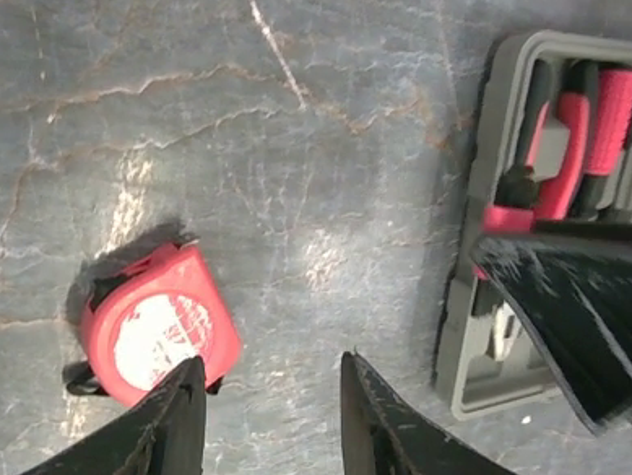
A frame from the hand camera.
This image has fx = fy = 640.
Depth comparison of point <210, 361> and point <458, 129>: the farther is point <458, 129>.
Of point <504, 461> and the tape measure at <156, 327>, the one nearer the lens is the tape measure at <156, 327>.
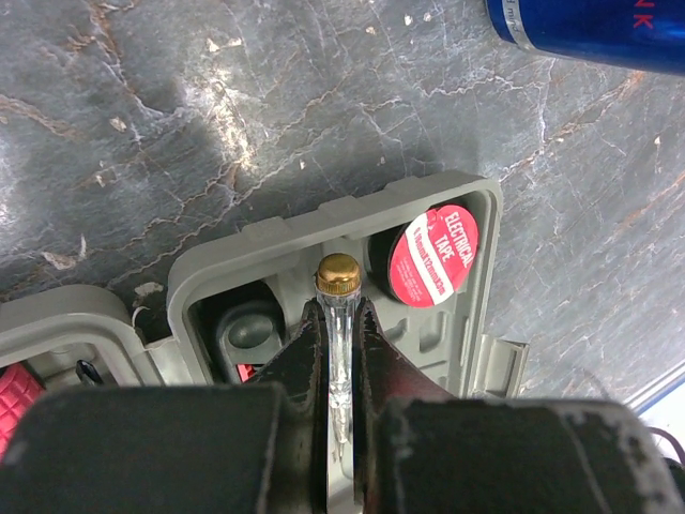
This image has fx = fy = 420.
Depth comparison of the drink can at <589, 27> and the glossy tape roll at <434, 255>: the farther is the glossy tape roll.
Of point <189, 192> and point <466, 271>, the one nearer the lens is point <189, 192>.
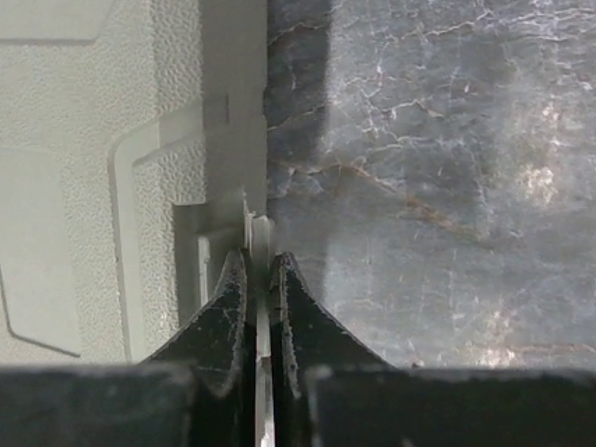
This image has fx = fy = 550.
Depth comparison of point <272, 90> and the case at <66, 101>: the farther is point <272, 90>.
Of point <586, 245> and point <193, 168>, the one nearer the lens is point <193, 168>.
